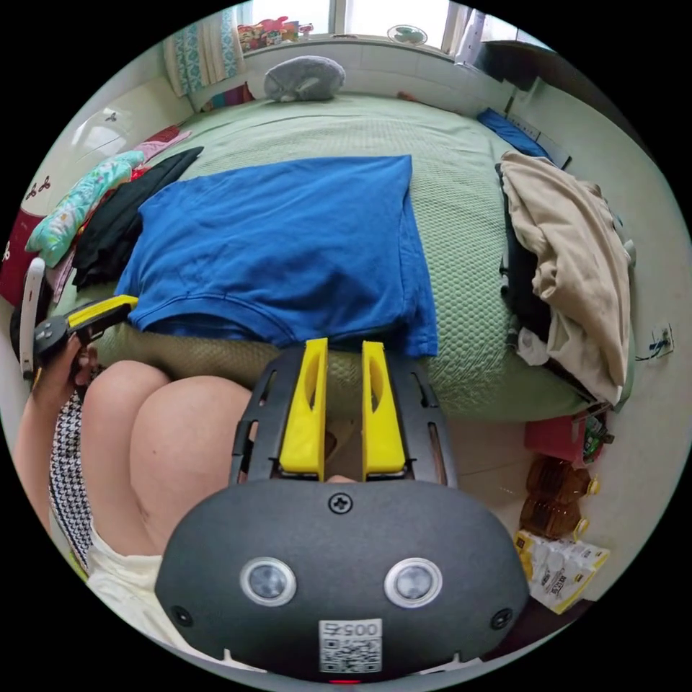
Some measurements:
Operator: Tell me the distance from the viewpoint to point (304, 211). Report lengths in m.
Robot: 0.189
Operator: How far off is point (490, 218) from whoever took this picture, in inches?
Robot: 8.2
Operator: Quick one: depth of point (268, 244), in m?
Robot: 0.175
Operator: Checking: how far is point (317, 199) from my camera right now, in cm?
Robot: 19.4
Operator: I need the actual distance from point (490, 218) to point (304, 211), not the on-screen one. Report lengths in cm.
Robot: 25.5
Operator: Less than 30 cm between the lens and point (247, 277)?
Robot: yes
